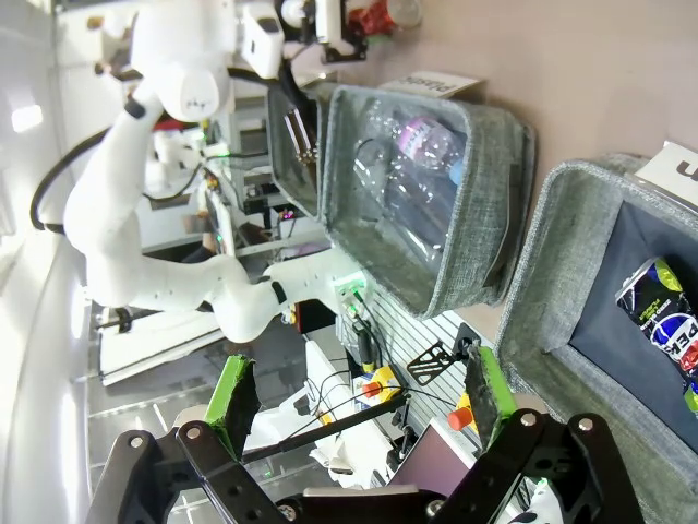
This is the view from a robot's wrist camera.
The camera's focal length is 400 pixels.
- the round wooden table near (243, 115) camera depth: not in the image
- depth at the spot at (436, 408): 863 millimeters
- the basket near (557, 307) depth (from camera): 366 millimeters
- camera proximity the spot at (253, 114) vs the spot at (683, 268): the spot at (683, 268)
